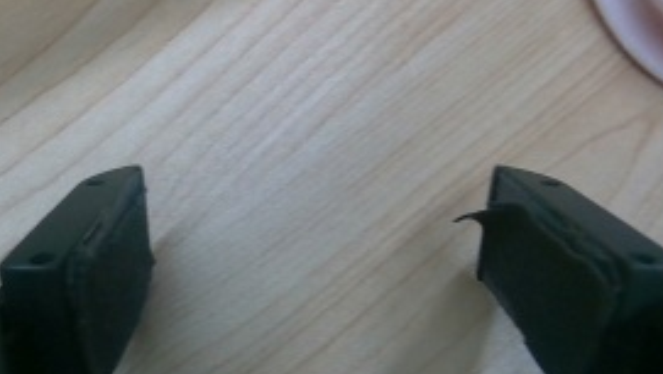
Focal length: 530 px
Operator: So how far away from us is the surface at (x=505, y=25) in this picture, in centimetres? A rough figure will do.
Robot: 14 cm
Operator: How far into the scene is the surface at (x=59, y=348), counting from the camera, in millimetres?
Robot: 62 mm
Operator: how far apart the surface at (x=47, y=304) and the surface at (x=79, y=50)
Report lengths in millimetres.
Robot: 82 mm
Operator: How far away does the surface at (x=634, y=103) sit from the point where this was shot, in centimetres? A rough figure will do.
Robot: 13 cm
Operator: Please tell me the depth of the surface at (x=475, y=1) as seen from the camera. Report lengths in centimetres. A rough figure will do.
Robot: 14 cm
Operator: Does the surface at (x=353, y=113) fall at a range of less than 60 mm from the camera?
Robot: no
